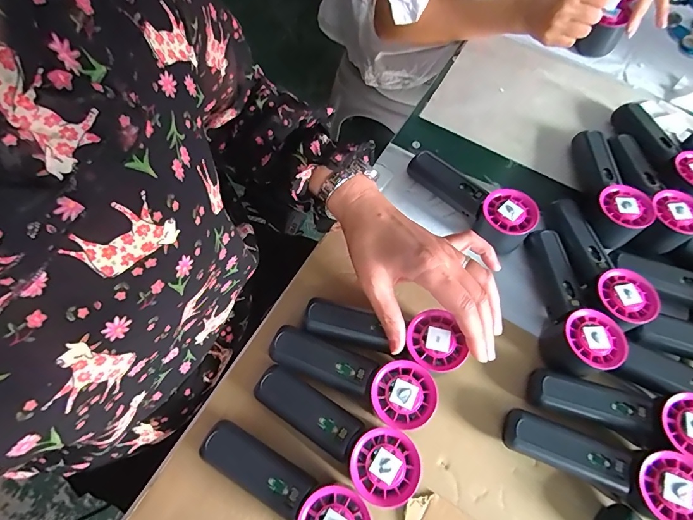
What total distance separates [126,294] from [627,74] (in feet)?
2.358

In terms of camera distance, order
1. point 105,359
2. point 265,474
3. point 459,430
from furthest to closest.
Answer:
point 459,430, point 265,474, point 105,359

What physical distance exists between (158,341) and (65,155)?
0.123 metres

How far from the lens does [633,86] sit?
567 mm

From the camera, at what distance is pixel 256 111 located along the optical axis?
363 millimetres

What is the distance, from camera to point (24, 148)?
6.24 inches

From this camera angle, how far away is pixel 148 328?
224 millimetres

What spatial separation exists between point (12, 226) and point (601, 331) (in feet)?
1.443

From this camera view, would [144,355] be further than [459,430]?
No

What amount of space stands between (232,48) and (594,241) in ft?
1.361

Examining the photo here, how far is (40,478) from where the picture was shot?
0.956m

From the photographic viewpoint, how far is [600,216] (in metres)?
0.427

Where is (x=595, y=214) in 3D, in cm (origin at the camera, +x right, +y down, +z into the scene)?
(27.9, -5.1, 43.1)

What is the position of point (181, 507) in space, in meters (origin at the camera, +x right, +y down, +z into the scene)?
(-0.145, 0.217, 0.338)

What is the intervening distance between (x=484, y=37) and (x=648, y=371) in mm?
491

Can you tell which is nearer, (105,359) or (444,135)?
(105,359)

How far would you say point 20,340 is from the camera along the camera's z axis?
0.178 metres

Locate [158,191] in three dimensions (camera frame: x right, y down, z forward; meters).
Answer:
(-0.099, -0.036, 0.202)

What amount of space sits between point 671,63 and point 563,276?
18.03 inches

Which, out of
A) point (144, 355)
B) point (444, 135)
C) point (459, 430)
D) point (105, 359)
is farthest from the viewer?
point (444, 135)

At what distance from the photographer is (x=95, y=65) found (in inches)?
6.59

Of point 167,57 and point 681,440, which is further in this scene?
point 681,440

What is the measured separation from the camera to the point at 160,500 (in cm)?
33.7
